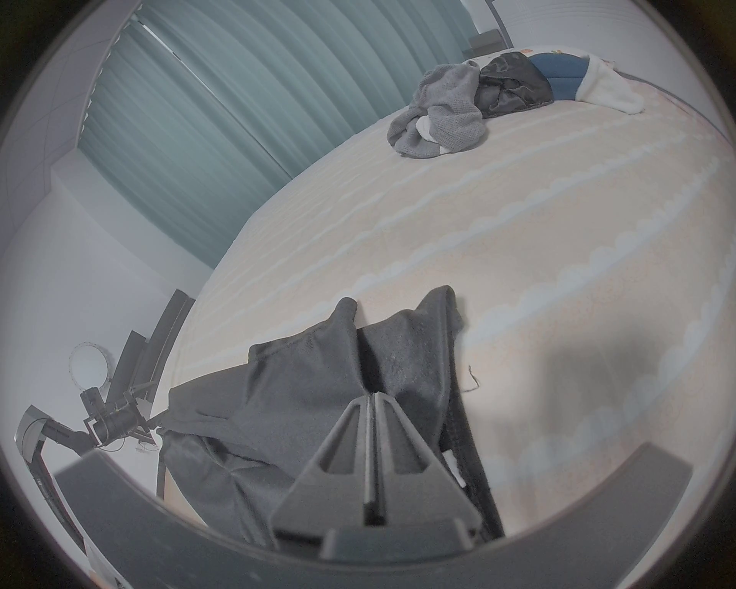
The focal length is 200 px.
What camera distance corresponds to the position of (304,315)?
20.6cm

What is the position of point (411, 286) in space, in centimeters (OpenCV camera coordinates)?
(3.4, -0.7, 15.0)

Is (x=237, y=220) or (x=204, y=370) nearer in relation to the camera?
(x=204, y=370)

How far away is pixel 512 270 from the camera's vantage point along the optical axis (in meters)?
0.111

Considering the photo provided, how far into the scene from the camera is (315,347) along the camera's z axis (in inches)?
5.85

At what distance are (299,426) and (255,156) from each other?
178.1cm

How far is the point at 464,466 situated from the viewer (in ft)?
0.224

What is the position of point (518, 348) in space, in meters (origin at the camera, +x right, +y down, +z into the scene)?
(0.080, 0.028, 0.088)

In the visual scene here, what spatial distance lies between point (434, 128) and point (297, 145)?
1.415 meters

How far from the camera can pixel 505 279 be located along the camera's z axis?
0.365 ft

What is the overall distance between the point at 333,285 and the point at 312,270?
58 millimetres

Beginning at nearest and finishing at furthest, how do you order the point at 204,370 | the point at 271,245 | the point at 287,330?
the point at 287,330 < the point at 204,370 < the point at 271,245

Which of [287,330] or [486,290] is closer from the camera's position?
[486,290]

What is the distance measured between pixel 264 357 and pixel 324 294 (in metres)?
0.089

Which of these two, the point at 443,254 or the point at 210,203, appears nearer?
the point at 443,254

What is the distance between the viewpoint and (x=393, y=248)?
7.29 inches

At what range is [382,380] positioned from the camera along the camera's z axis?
0.108 m

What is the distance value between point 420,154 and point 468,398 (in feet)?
1.049

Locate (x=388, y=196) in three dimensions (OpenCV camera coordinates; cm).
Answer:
(2.8, -13.2, 25.0)

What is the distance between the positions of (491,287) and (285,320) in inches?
8.17

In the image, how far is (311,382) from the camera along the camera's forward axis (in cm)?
13.0

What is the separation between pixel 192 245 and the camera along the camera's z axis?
1769 millimetres

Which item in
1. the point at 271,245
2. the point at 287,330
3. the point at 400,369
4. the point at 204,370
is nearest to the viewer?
the point at 400,369
